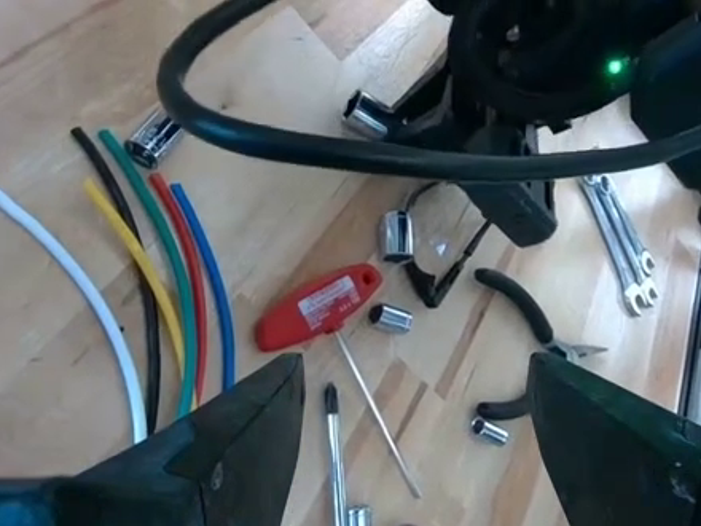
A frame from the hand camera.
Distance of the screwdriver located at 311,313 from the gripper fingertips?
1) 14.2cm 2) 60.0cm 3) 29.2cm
1) 14.2cm
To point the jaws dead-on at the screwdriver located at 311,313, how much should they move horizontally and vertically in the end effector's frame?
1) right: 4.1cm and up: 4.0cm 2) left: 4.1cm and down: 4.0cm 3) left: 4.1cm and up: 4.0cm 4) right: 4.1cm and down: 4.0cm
2) left: 4.1cm and down: 4.0cm
